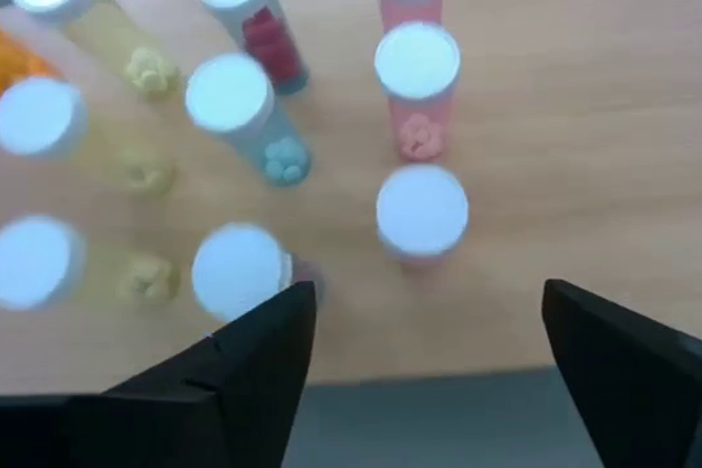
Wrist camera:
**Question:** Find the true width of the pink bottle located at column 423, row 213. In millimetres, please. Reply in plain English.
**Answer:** A grasp on the pink bottle located at column 423, row 213 requires a jaw opening of about 29 millimetres.

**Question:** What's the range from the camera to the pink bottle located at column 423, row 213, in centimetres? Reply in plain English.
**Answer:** Seen from the camera, the pink bottle located at column 423, row 213 lies at a depth of 13.4 centimetres.

